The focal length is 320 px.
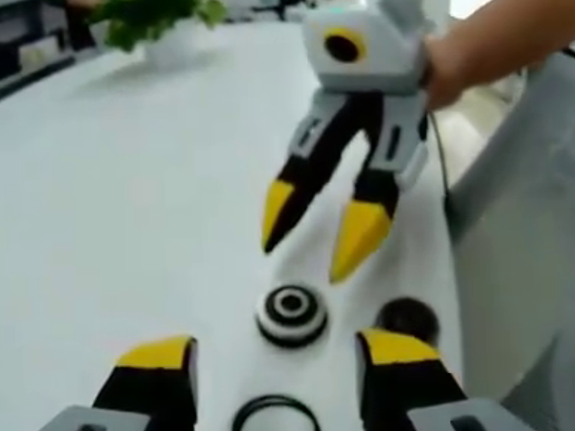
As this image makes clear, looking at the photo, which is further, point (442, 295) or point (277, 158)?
point (277, 158)

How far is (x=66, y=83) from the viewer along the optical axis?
69.8cm

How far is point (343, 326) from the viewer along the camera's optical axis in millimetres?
192

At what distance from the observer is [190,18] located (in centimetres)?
63.8

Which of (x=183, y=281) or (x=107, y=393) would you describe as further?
(x=183, y=281)

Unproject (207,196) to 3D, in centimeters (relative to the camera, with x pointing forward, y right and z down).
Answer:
(29.1, -7.5, -1.7)

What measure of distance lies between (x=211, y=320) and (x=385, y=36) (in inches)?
7.92

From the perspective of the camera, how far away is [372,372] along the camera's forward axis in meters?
0.08

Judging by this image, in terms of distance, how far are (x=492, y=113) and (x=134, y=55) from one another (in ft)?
10.46

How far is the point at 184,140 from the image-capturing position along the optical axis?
0.38 meters

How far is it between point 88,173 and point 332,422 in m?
0.35

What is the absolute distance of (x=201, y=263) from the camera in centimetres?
22.8

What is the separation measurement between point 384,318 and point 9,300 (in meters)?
0.28

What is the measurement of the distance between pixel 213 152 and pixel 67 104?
1.515 feet

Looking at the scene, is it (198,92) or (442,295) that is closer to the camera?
(442,295)

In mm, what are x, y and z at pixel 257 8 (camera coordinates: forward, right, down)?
(1602, -167, -1236)

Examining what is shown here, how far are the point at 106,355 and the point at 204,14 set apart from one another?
2.435 feet

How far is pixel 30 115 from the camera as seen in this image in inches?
20.29

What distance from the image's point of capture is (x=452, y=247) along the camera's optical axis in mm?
291

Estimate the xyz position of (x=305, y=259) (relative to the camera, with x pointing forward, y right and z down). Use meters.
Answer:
(0.235, 0.013, 0.033)

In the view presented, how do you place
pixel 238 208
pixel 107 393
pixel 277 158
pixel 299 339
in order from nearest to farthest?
pixel 107 393 → pixel 299 339 → pixel 238 208 → pixel 277 158

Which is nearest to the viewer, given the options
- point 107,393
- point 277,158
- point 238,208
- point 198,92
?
point 107,393

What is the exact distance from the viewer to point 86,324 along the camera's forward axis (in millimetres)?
178
